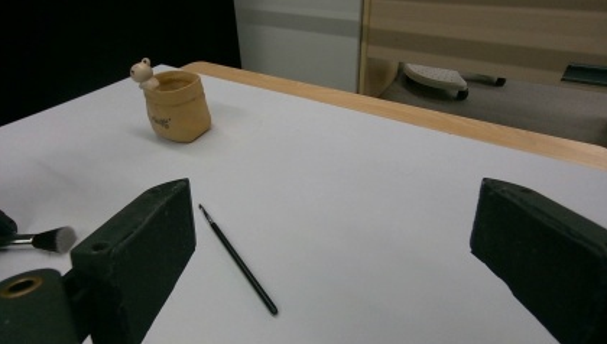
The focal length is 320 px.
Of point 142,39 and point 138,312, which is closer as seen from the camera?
point 138,312

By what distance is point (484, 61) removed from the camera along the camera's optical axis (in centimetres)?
127.6

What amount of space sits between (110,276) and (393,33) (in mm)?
1563

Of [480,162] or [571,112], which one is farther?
[571,112]

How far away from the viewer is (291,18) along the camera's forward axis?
153.5cm

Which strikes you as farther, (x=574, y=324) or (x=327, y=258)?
(x=327, y=258)

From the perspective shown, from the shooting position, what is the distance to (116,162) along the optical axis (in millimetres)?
403

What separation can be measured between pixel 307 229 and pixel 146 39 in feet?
4.08

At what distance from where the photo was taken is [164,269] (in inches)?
2.92

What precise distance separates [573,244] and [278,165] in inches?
13.04

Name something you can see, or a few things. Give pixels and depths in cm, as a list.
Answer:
- small tan pouch-shaped cup (175, 107): 39.8 cm
- thin black brush (237, 259): 27.3 cm

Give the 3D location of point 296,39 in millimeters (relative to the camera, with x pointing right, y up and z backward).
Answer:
(-32, 671, -1589)

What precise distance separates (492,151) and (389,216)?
0.594ft

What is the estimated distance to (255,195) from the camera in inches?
13.44

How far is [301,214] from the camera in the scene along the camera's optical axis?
12.46 inches

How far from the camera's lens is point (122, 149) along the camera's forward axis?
1.403 ft

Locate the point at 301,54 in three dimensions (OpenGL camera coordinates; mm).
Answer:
(-11, 612, -1629)

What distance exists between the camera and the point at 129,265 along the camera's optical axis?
0.06 m
